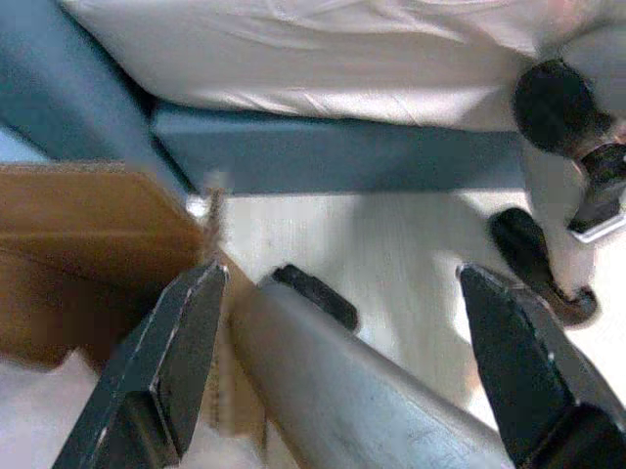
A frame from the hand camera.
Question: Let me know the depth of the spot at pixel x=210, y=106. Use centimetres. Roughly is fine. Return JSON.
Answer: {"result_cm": 44}

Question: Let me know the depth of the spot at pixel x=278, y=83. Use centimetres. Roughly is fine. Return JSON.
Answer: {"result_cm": 39}

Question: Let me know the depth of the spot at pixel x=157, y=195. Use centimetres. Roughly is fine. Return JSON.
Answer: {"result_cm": 23}

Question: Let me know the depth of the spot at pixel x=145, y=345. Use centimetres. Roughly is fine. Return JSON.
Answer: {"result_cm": 7}

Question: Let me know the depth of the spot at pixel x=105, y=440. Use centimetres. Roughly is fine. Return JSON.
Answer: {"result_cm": 6}

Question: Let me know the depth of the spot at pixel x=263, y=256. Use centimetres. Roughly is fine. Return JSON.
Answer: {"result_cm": 64}

